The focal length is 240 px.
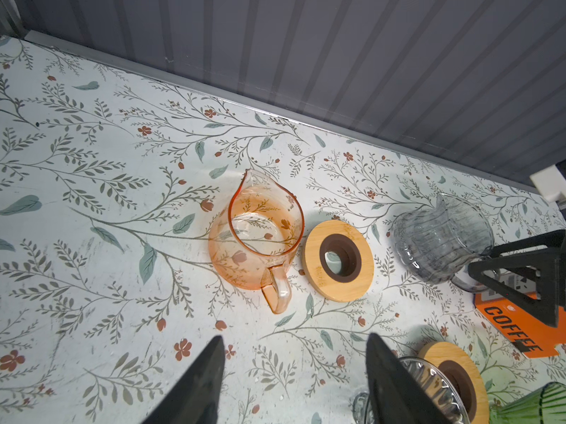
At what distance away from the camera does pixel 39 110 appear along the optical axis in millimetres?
297

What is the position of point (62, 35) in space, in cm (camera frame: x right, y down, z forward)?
(-32.5, -24.4, 36.9)

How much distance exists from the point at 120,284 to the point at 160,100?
241mm

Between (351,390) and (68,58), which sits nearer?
(351,390)

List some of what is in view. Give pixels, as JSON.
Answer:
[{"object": "orange glass pitcher", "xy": [255, 239]}]

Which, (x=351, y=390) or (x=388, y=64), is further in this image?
(x=388, y=64)

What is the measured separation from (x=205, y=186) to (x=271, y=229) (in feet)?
0.336

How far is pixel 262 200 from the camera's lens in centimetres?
30.3

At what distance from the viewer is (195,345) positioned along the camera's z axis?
0.802ft

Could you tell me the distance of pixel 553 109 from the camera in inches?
16.37

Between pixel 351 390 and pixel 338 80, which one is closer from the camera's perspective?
pixel 351 390

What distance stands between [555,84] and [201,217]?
596 mm

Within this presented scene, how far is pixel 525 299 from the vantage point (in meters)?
0.227

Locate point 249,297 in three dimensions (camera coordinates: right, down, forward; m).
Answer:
(-0.038, 0.093, 0.278)

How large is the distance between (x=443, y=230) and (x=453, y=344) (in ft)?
0.456

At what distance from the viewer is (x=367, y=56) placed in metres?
0.363

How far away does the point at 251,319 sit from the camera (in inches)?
10.60

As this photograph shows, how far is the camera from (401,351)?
30.3 centimetres
